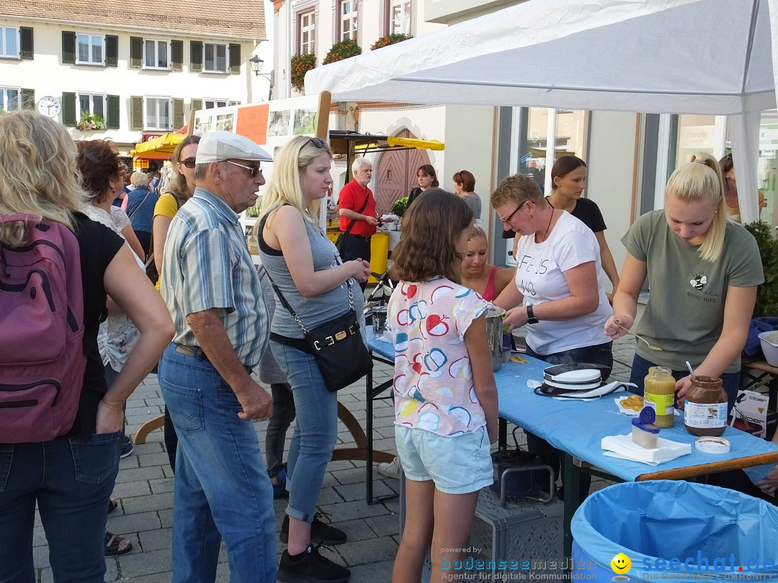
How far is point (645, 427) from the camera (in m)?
2.240
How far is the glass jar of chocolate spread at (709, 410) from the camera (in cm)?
233.0
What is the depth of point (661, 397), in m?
2.444
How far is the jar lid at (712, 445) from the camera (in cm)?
224.6
